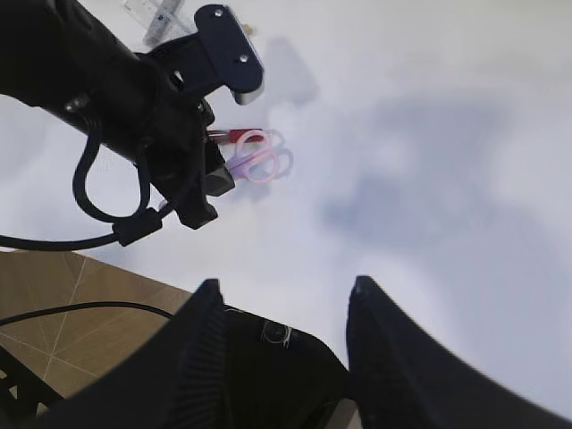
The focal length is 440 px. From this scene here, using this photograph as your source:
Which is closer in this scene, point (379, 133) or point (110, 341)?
point (379, 133)

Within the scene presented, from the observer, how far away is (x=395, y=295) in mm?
379

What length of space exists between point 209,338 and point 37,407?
57.5cm

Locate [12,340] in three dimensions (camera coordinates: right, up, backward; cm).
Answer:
(-85.1, -44.1, -136.7)

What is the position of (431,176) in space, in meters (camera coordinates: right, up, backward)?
(0.127, 0.019, -0.390)

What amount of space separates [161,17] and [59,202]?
0.23m

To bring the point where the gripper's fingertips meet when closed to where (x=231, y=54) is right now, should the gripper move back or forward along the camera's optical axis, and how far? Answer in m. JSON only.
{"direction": "forward", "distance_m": 0.146}

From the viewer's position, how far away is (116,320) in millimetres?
1290

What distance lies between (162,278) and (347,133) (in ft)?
0.76

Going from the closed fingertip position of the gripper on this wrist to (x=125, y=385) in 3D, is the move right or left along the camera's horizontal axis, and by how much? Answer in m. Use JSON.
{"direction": "left", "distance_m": 0.025}

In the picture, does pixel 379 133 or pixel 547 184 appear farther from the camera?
pixel 379 133

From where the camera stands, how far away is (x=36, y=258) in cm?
139.6

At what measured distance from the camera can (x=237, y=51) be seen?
0.27 meters

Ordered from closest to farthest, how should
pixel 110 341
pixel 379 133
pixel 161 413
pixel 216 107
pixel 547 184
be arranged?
pixel 161 413, pixel 547 184, pixel 379 133, pixel 216 107, pixel 110 341

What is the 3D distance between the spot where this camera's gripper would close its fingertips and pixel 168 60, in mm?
196

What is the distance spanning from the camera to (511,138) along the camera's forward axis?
0.38 meters

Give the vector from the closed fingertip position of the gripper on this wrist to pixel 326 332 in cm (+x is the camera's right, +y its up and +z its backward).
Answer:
(3.5, -9.4, -26.6)

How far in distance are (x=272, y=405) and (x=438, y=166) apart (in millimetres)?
505

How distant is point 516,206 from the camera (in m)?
0.37

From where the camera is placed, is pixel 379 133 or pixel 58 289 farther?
pixel 58 289

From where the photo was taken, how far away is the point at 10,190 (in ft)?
1.68

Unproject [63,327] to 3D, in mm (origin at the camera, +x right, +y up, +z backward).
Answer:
(-675, -390, -1329)

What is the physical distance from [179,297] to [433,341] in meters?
1.24

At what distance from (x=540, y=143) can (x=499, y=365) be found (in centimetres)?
18.5

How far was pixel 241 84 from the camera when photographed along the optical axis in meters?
0.27

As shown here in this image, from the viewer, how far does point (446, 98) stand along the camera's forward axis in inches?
15.78

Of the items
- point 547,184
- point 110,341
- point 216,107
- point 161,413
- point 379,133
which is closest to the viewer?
point 161,413
